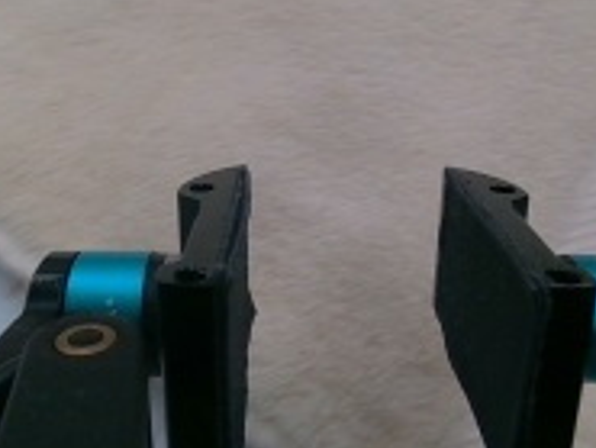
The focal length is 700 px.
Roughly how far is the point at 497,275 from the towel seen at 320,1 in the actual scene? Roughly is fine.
13 cm.
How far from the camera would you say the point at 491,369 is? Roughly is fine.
9 cm.
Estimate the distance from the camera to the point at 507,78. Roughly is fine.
18 cm.
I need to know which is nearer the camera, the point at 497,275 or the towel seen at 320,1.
The point at 497,275.
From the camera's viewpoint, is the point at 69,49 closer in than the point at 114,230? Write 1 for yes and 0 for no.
0
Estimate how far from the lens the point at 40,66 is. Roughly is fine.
18 cm.
